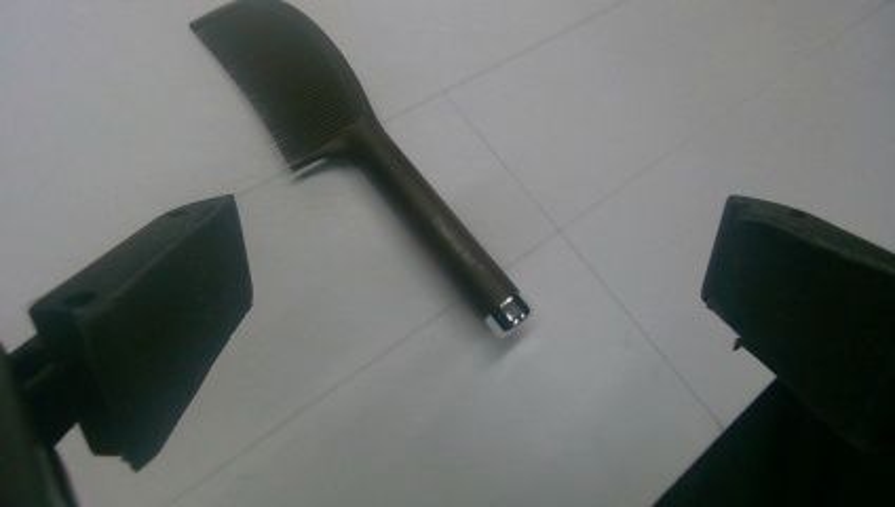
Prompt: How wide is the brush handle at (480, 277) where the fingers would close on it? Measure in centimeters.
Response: Roughly 1.7 cm.

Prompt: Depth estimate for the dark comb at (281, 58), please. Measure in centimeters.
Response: Roughly 22.4 cm.

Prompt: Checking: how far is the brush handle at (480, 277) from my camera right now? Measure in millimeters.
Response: Roughly 182 mm.

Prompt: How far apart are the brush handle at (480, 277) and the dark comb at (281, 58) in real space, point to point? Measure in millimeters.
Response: Roughly 148 mm.

